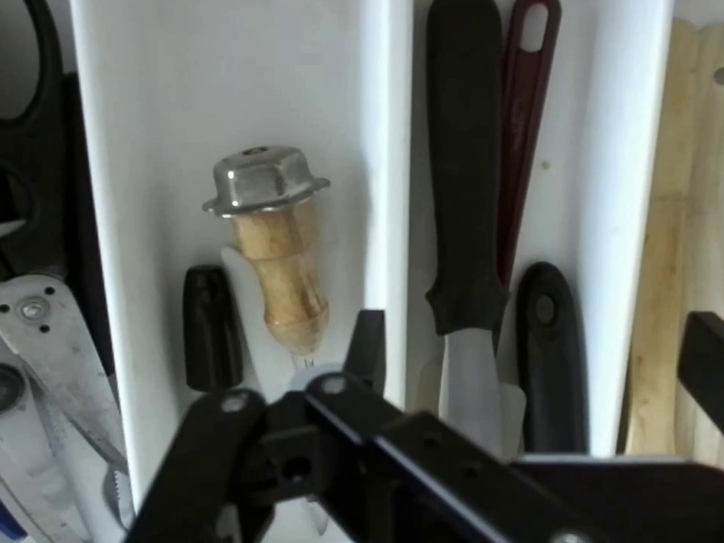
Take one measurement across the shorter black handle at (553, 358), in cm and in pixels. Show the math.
True size ≈ 3.1 cm
Edges: (517, 360), (585, 357)
Size in pixels = √((585 − 517)² + (360 − 357)²) = 68 px
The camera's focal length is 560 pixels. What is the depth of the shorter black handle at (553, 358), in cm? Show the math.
Depth = focal length × true size ÷ size in pixels = 560 × 3.1 ÷ 68 = 25.5 cm
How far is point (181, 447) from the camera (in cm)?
9.5
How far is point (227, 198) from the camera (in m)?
0.196
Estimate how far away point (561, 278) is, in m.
0.255
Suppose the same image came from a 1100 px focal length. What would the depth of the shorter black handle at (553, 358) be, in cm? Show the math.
Depth = focal length × true size ÷ size in pixels = 1100 × 3.1 ÷ 68 = 50.1 cm
